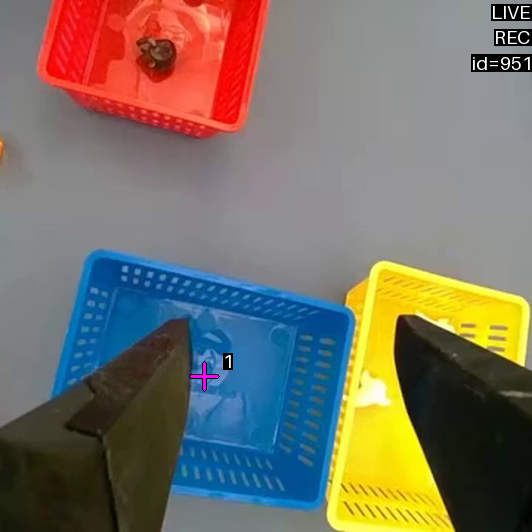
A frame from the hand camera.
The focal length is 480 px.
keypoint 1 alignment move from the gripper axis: Left 37 mm, down 119 mm.
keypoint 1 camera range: 306 mm.
